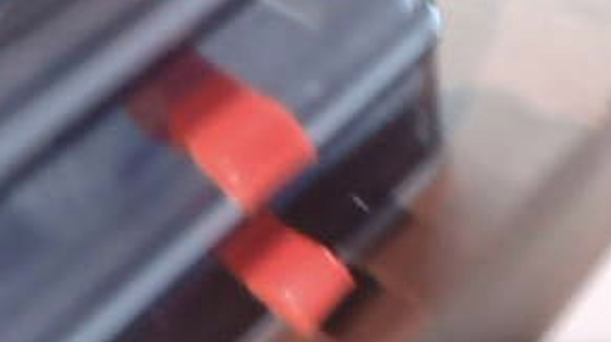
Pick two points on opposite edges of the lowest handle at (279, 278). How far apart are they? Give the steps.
Actual span ≈ 1.6 cm
Opposite edges: (261, 300), (312, 241)
Span in the image = √((312 - 261)² + (300 - 241)²) = 78 px
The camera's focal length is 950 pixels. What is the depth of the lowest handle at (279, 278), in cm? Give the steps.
Distance from the camera = focal length · actual span / span in the image = 950 · 1.6 / 78 = 19.5 cm
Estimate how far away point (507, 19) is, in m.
0.266
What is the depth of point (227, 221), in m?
0.179
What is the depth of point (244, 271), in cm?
19.4
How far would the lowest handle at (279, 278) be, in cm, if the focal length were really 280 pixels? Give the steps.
Distance from the camera = focal length · actual span / span in the image = 280 · 1.6 / 78 = 5.7 cm
